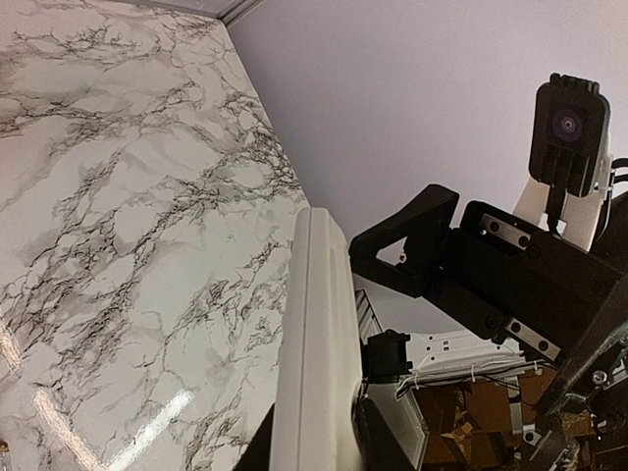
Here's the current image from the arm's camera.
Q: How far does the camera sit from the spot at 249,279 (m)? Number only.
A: 0.485
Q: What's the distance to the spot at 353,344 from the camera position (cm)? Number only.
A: 9.5
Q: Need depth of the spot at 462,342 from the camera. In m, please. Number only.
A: 0.481
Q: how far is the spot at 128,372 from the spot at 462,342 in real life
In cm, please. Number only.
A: 47.0
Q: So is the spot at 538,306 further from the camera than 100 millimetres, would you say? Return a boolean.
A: true
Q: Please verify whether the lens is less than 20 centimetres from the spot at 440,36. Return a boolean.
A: false
